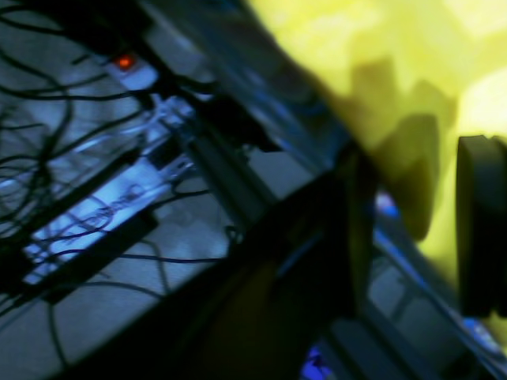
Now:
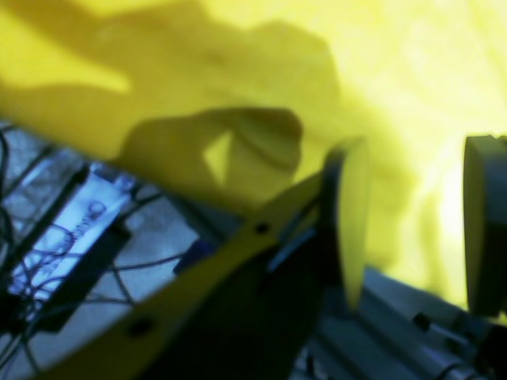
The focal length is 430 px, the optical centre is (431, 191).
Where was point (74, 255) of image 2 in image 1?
[100, 230]
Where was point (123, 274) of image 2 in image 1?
[132, 261]
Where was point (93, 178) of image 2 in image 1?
[142, 161]
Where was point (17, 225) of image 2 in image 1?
[54, 187]
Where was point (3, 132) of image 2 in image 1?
[72, 98]
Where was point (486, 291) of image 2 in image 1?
on the gripper
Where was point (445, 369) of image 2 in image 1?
out of view
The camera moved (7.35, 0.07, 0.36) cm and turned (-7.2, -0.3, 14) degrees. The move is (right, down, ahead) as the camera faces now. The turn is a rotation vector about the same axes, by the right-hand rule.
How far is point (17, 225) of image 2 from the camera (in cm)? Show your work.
Same point in image 1: (54, 187)
Lens distortion: too large to triangulate
Depth ≈ 69.0 cm
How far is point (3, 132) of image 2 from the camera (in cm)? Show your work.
Same point in image 1: (72, 98)
Lens distortion: too large to triangulate
Depth ≈ 64.6 cm
